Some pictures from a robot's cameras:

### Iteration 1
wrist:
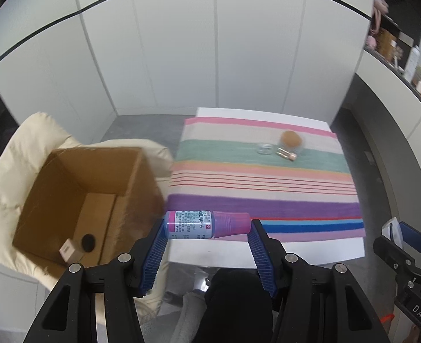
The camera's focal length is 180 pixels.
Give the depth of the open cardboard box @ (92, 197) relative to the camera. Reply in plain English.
Along the camera's viewing axis, the open cardboard box @ (92, 197) is 48.5 cm out.
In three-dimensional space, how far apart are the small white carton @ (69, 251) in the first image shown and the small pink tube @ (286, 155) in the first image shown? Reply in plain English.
The direct distance between the small white carton @ (69, 251) in the first image shown and the small pink tube @ (286, 155) in the first image shown works out to 68.8 cm.

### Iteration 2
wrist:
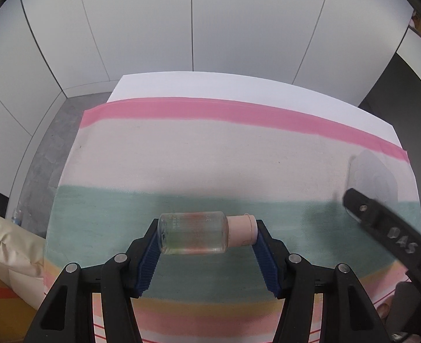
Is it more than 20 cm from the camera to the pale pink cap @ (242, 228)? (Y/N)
N

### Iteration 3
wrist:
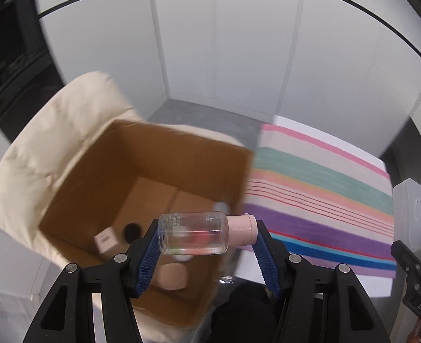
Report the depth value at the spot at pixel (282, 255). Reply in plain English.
The photo places the spot at pixel (282, 255) at a depth of 7.7 cm.
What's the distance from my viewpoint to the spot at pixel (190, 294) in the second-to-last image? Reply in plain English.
The camera sees the spot at pixel (190, 294) in the second-to-last image at a depth of 11.0 cm.
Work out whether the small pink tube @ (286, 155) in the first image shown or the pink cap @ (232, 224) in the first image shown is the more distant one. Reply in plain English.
For the small pink tube @ (286, 155) in the first image shown versus the pink cap @ (232, 224) in the first image shown, the deeper object is the small pink tube.
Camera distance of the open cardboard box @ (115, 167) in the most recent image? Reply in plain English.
From where the picture was taken, the open cardboard box @ (115, 167) in the most recent image is about 38.2 cm away.
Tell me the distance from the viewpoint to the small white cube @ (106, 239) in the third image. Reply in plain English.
Along the camera's viewing axis, the small white cube @ (106, 239) in the third image is 34.3 cm out.
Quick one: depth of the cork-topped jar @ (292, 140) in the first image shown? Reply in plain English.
From the lens, the cork-topped jar @ (292, 140) in the first image shown is about 50.1 cm away.
